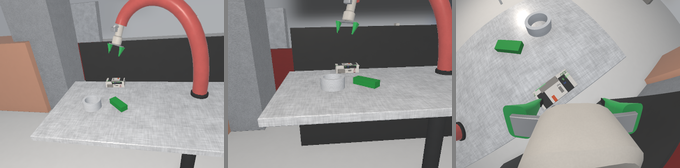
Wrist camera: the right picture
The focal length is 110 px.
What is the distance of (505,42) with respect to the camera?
33.0cm

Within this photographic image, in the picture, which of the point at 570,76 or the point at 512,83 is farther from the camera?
the point at 512,83

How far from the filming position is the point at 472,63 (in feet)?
1.090

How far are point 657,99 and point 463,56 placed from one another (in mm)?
903

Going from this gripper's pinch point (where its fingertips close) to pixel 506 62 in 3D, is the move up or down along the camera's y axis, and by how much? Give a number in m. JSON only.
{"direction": "up", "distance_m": 0.106}

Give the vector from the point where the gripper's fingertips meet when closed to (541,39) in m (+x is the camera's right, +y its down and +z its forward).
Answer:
(-0.106, -0.196, 0.227)

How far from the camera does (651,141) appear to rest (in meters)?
0.185

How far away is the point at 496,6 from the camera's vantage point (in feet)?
3.731

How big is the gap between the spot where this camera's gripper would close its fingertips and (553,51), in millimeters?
269

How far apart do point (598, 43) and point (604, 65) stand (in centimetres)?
9.7

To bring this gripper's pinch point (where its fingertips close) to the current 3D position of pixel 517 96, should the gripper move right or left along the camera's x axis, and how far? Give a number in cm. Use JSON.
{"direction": "left", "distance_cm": 17.7}

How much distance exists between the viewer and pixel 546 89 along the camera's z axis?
11.96 inches

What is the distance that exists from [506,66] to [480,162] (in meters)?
1.477

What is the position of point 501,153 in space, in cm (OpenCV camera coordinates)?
(-73.8, 77.3, 82.7)

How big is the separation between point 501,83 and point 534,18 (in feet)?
0.949

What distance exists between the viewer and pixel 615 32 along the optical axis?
1.180 meters

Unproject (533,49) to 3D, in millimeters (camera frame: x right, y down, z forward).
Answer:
(-128, -129, 364)

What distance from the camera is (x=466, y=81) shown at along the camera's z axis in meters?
0.317

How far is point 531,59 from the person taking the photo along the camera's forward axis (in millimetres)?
356

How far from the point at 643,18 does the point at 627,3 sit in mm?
404

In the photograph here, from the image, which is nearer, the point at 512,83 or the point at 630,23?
the point at 512,83

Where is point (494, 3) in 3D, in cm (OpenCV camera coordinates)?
(-128.1, -140.4, 114.7)

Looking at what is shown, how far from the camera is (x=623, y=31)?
1201 mm

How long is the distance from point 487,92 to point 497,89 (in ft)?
0.171

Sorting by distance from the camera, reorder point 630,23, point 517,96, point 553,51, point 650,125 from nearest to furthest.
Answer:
1. point 650,125
2. point 517,96
3. point 553,51
4. point 630,23

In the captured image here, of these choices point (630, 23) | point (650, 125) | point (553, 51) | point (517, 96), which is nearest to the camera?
point (650, 125)
